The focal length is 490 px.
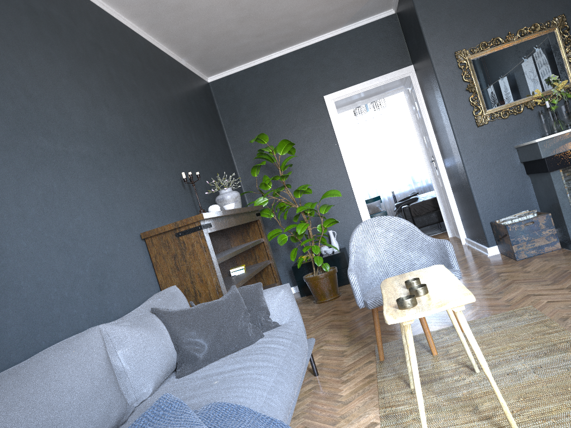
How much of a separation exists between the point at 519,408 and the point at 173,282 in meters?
2.17

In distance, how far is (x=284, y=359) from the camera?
7.55ft

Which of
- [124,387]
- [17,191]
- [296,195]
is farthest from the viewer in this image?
[296,195]

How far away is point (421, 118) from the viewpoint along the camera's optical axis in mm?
6784

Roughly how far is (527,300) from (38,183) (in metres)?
2.96

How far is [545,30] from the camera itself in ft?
15.4

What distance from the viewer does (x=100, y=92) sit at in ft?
11.0

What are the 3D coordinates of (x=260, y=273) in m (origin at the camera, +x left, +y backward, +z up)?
(0.26, -5.06, -0.53)

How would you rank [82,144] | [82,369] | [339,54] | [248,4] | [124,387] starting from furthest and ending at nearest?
[339,54]
[248,4]
[82,144]
[124,387]
[82,369]

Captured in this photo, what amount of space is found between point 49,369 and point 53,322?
618 mm

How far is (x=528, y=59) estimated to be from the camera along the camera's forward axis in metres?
4.75

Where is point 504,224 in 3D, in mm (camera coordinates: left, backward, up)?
(-1994, -4504, -22)

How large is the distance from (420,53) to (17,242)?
456cm

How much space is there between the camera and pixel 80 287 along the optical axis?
2494mm

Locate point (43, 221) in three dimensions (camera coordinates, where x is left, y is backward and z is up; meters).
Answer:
(1.16, -2.37, 0.00)

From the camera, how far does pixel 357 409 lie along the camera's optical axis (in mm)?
2381

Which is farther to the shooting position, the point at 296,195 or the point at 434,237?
the point at 434,237

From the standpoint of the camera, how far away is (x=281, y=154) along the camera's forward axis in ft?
17.1

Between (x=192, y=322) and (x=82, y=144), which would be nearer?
(x=192, y=322)

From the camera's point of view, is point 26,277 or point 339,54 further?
point 339,54

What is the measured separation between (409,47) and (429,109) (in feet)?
2.58

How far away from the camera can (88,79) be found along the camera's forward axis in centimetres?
325

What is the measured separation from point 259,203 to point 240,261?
2.21 feet
